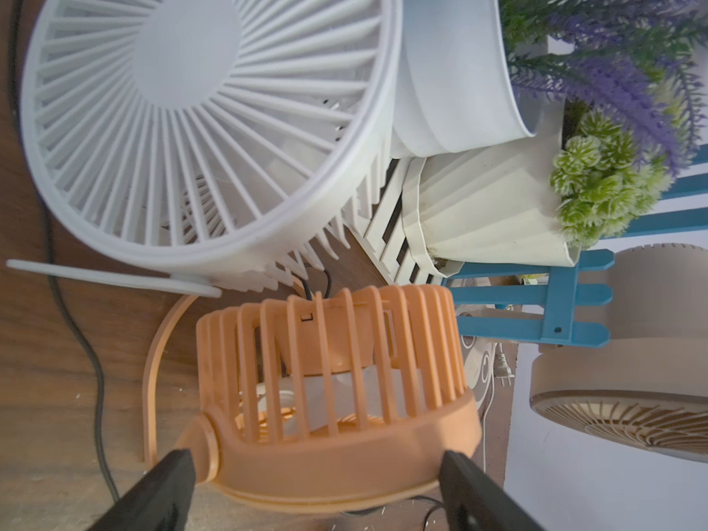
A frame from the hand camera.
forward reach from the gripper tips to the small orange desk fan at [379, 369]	1.1 cm
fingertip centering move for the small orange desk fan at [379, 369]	right 2.1 cm, up 2.2 cm
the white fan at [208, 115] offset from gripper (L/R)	left 3.4 cm
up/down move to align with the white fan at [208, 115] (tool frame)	up 9.0 cm
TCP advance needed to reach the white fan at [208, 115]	4.9 cm
